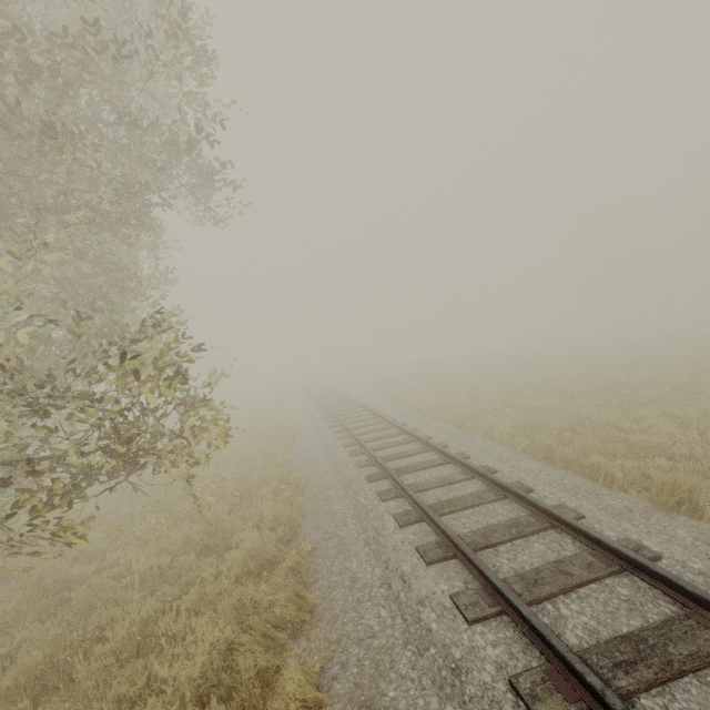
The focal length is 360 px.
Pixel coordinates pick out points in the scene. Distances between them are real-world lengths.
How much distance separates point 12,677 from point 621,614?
6757 millimetres

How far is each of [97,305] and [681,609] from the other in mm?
11967

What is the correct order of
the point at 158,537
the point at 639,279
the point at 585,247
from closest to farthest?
the point at 158,537
the point at 639,279
the point at 585,247

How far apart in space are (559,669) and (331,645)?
89.8 inches

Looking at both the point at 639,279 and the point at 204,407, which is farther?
the point at 639,279

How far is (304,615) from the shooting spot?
453 cm

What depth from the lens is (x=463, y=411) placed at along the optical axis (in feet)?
46.3

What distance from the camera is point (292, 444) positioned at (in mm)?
14117

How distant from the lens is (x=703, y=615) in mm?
3248

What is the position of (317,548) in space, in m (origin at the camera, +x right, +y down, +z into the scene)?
(-0.62, 3.25, 5.95)

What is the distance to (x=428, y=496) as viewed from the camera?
22.2ft

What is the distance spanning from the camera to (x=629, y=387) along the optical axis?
1468 centimetres

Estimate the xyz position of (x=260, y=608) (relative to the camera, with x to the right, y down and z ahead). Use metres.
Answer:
(-1.35, 3.61, 5.06)

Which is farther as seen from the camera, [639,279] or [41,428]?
[639,279]

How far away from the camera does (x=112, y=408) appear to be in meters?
3.91

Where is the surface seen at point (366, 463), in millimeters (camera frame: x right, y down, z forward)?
(298, 2771, 9094)

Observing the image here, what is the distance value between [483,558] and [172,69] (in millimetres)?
9115

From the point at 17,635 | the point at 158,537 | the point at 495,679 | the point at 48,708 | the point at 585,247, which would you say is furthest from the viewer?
the point at 585,247

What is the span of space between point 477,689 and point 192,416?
205 inches

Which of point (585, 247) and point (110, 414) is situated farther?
point (585, 247)

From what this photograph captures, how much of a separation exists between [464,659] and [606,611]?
5.04 ft

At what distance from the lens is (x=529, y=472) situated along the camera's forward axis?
293 inches
